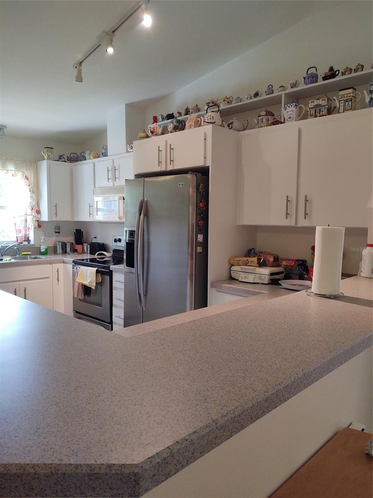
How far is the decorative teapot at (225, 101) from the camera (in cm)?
352.2
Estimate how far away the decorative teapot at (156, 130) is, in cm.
359.5
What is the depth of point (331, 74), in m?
2.792
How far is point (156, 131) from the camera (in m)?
3.540
